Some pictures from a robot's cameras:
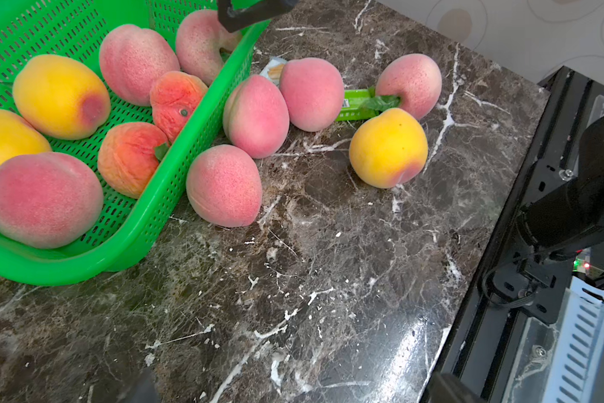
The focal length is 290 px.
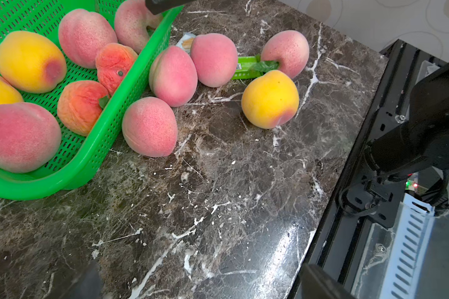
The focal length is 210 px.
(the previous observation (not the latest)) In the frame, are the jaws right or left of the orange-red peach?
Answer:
right
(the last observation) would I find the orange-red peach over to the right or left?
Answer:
left
